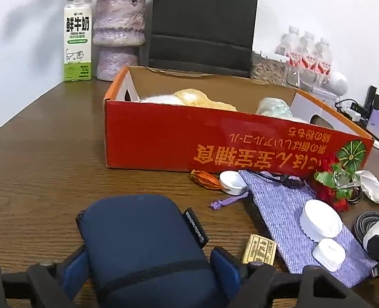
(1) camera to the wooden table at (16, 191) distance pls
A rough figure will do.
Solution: 20cm
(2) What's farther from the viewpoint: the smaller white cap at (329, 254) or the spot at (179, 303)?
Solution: the smaller white cap at (329, 254)
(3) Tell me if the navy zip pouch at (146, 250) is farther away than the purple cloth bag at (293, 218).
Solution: no
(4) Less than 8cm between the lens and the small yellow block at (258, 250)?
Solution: no
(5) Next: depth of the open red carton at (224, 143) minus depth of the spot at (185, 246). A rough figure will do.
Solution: 12cm
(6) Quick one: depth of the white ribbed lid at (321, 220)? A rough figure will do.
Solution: 19cm
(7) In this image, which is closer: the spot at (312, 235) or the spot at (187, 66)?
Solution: the spot at (312, 235)
